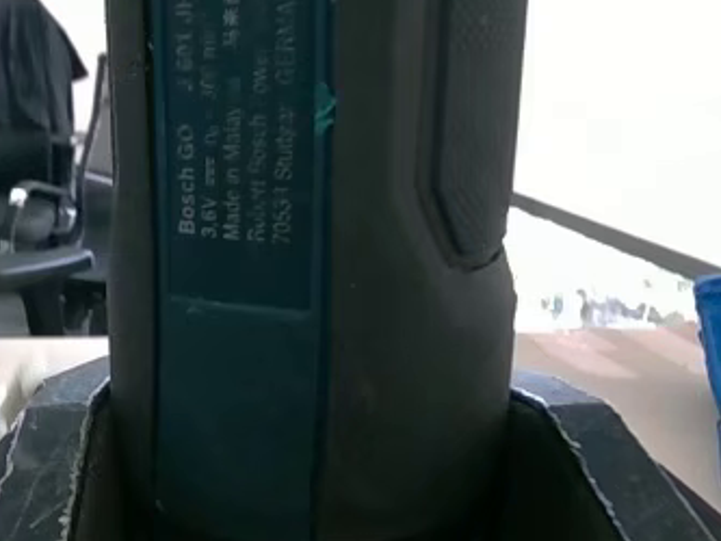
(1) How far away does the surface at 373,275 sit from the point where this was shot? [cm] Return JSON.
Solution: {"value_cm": 6.4}
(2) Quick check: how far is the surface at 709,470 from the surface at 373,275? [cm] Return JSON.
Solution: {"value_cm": 61.4}
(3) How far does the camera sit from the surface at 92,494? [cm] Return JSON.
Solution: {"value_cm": 6.6}
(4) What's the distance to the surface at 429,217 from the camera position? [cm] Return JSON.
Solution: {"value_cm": 6.4}
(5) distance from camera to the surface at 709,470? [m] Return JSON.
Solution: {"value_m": 0.615}
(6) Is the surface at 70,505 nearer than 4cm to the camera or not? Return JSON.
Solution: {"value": false}
